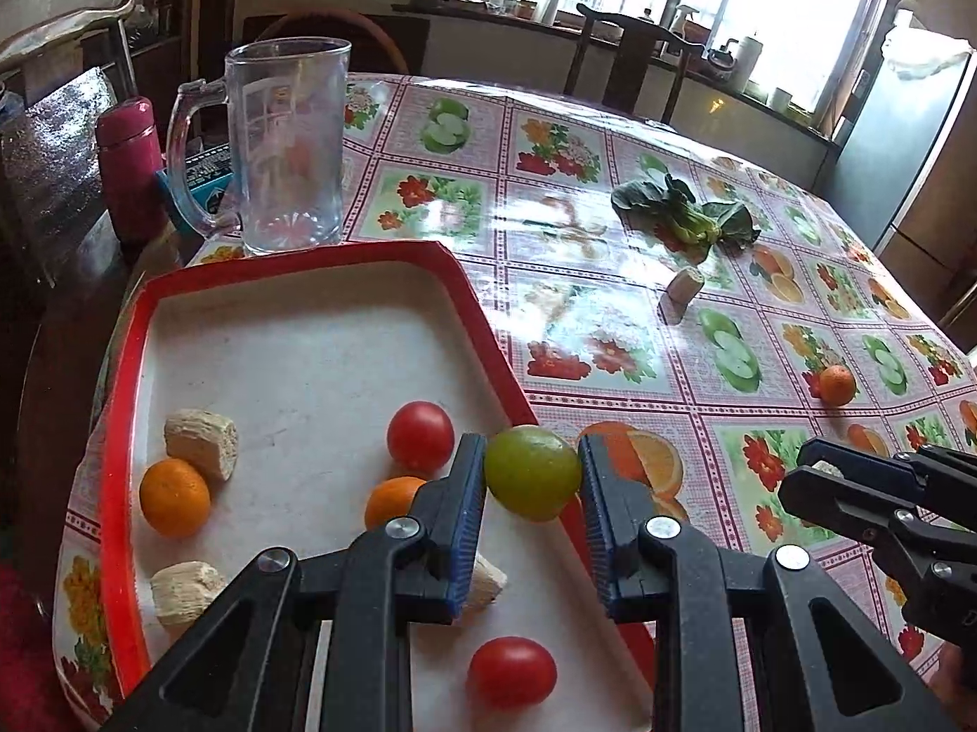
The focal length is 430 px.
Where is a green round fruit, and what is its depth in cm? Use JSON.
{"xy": [534, 474], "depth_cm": 10.8}
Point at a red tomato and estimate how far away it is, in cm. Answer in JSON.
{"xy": [510, 673], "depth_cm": 11.6}
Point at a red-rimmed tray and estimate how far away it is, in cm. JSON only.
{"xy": [307, 347], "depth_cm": 22.4}
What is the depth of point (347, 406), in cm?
20.6
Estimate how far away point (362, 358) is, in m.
0.229
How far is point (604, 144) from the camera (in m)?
0.468
